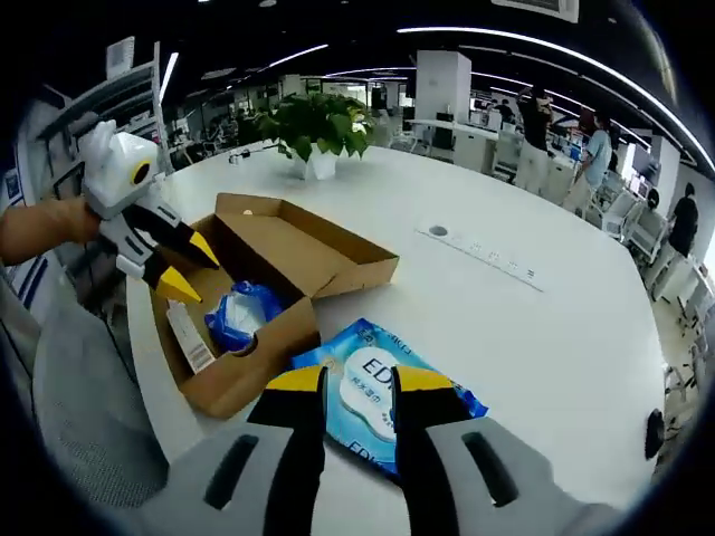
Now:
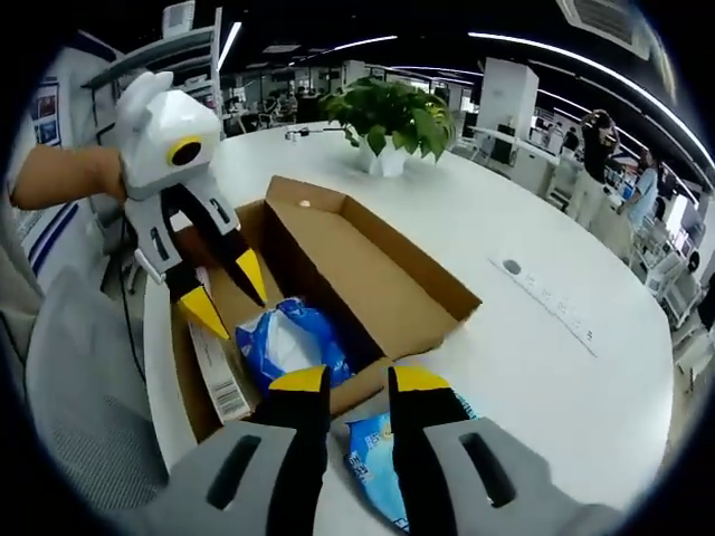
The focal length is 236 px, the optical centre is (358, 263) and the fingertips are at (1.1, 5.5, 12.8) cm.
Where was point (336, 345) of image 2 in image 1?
[277, 307]
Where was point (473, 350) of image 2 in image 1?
[401, 298]
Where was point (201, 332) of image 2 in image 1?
[177, 309]
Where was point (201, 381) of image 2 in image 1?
[179, 349]
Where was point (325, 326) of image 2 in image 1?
[268, 294]
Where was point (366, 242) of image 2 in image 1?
[302, 234]
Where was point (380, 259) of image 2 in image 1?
[313, 243]
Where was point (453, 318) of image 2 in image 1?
[377, 275]
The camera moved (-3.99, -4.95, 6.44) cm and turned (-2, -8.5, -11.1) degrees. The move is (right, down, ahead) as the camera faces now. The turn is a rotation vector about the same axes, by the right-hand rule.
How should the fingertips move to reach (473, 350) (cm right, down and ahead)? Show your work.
In image 1: (401, 298)
Lens distortion: too large to triangulate
Depth by eye ≈ 25.2 cm
Right of the camera ≈ 14.1 cm
Down from the camera ≈ 10.6 cm
From the fingertips = (right, down, depth) − fingertips = (14.1, 10.6, 25.2) − (1.1, 5.5, 12.8) = (13.0, 5.1, 12.4) cm
Is that point where the fingertips would close? no
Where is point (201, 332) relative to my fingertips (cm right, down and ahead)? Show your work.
In image 1: (177, 309)
Lens distortion: too large to triangulate
Depth by eye ≈ 18.1 cm
Right of the camera ≈ -14.9 cm
Down from the camera ≈ 6.5 cm
From the fingertips = (right, down, depth) − fingertips = (-14.9, 6.5, 18.1) − (1.1, 5.5, 12.8) = (-16.0, 1.0, 5.3) cm
Is that point where the fingertips would close? no
